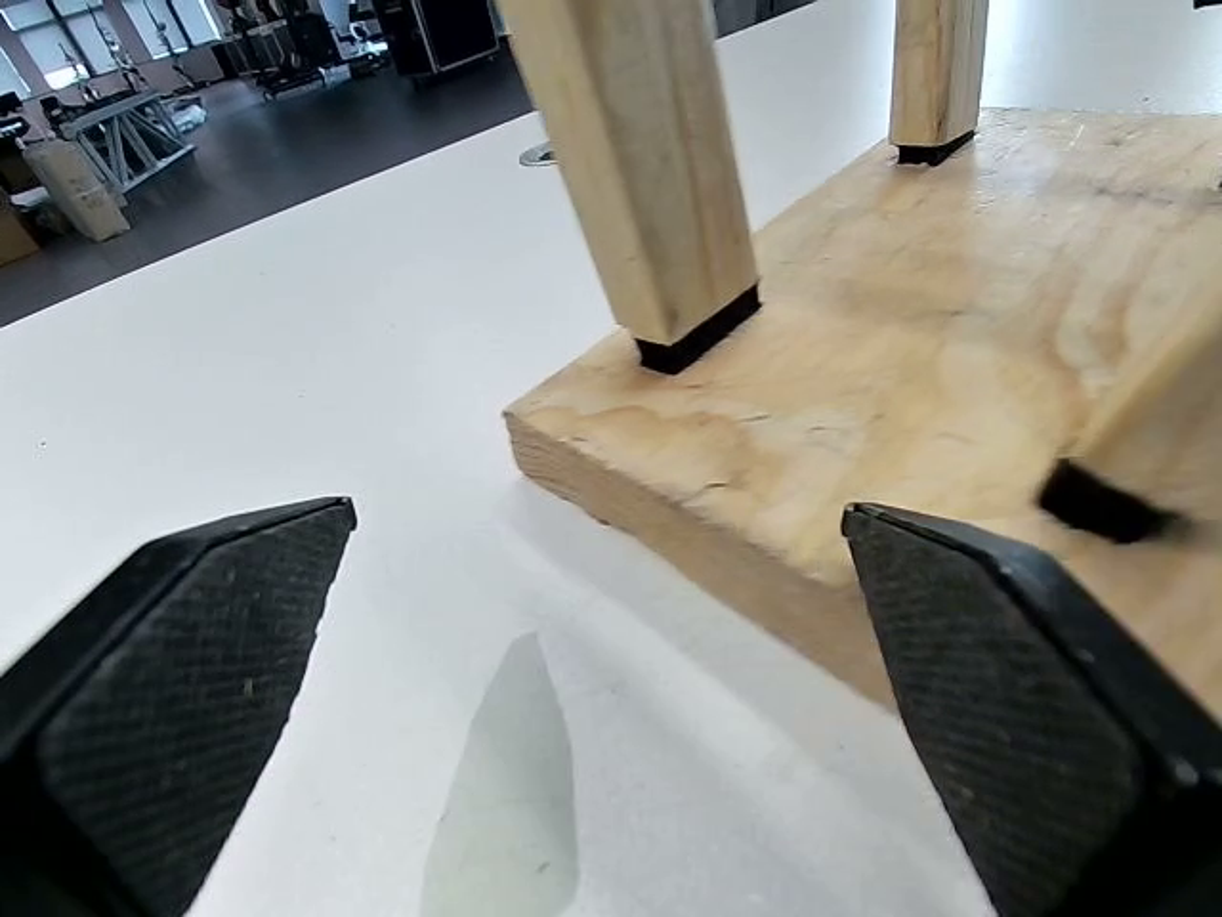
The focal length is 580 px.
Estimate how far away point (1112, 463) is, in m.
0.098
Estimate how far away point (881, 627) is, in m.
0.083
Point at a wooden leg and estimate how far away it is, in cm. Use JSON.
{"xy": [621, 71], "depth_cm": 12.0}
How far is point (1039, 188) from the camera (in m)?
0.193
